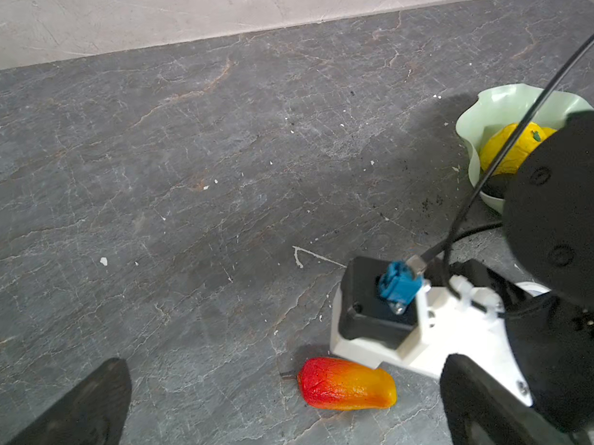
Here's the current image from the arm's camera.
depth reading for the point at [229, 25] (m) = 0.518
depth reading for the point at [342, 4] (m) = 0.560
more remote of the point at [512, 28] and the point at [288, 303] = point at [512, 28]
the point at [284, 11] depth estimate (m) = 0.534
